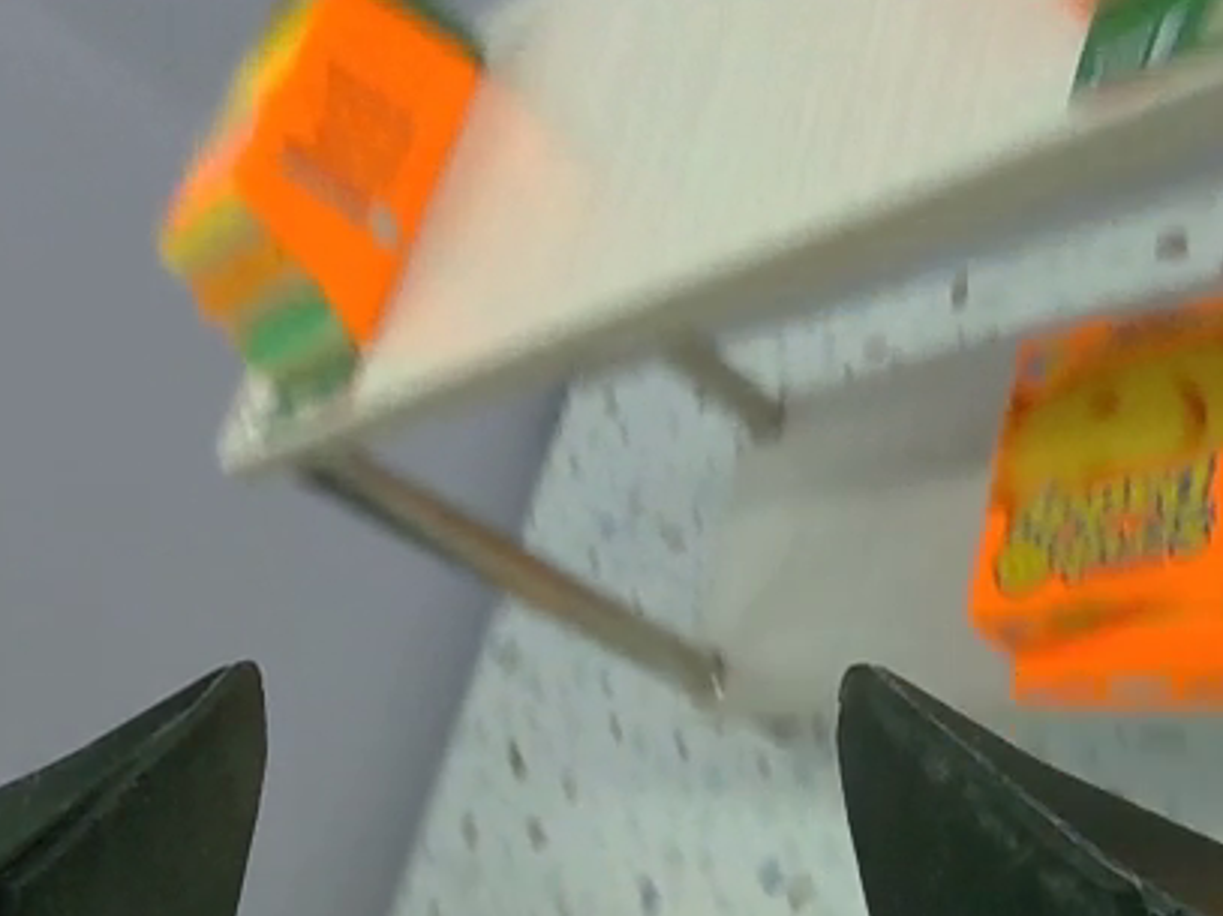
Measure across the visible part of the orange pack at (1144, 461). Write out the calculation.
Actual size ≈ 15.4 cm
Edge pixels: (1117, 707), (1161, 313)
Size in pixels = √((1161 - 1117)² + (707 - 313)²) = 396 px
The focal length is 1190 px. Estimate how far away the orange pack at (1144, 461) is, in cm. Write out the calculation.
Depth = focal length × actual size / size in pixels = 1190 × 15.4 / 396 = 46.3 cm
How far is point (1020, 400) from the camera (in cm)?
49.7
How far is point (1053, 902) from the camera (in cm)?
8.3
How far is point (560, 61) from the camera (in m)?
0.389
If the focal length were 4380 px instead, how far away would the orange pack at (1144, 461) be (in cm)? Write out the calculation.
Depth = focal length × actual size / size in pixels = 4380 × 15.4 / 396 = 170.3 cm
